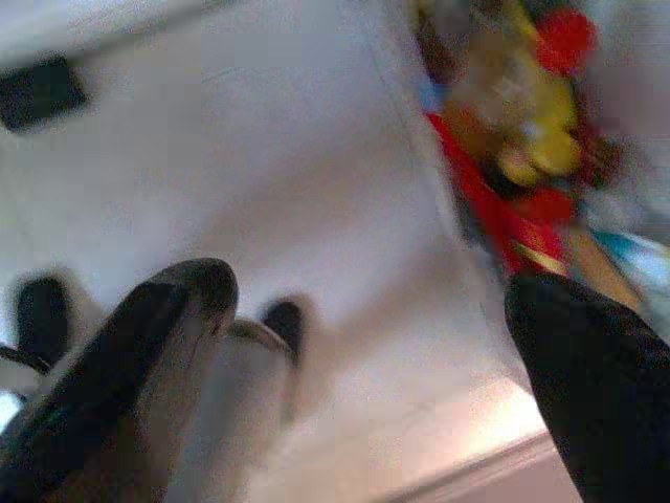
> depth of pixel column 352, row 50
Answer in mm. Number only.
603
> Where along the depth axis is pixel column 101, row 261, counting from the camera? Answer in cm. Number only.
59.3
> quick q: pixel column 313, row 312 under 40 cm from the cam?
no
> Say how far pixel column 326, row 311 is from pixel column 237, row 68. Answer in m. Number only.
0.371
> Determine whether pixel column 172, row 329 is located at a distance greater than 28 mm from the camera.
yes
